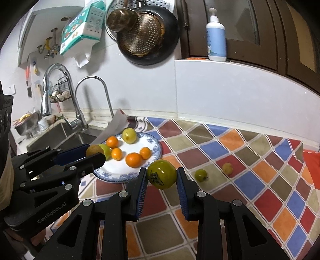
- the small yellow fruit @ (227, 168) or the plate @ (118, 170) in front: the small yellow fruit
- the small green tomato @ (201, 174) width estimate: 30 mm
